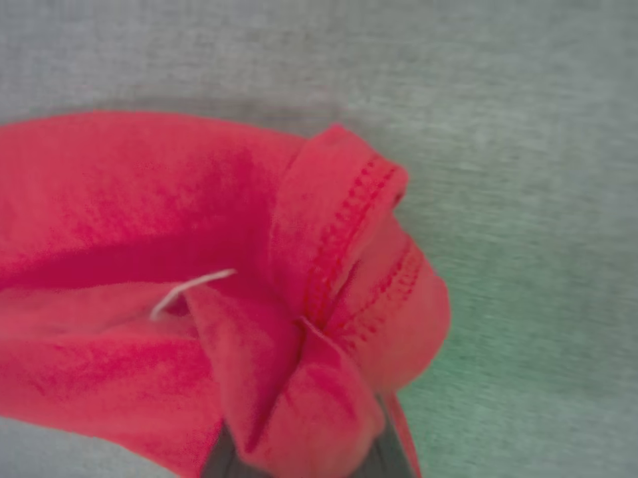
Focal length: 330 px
How far does the point at (444,69) sit from the point at (588,192) (m)? Tell me briefly.
Answer:
approx 0.05 m
How far is the point at (567,326) from where the picture was taken (m)? Tell me briefly.
Answer:
I'd say 0.09 m.
Can you tell how far the point at (93,450) is from the camera (m)? Tell me briefly.
Answer:
The camera is 0.14 m from the point at (93,450).
The point at (619,299) — depth (m)? Tell me briefly.
Answer:
About 0.09 m from the camera.
Calculate the distance from the point at (93,450) to the point at (619,299). (in m) Tell me briefly.
Answer:
Estimated: 0.21 m.
Estimate how far from the lens the point at (528,164) is. (in m) Tell me briefly.
Answer:
Looks like 0.09 m.
Let me know the depth of the point at (627,226). (in m) Tell me briefly.
Answer:
Around 0.09 m.
Looking at this photo, what's the depth of the point at (444,69) (m)? Tell me briefly.
Answer:
I'd estimate 0.09 m.
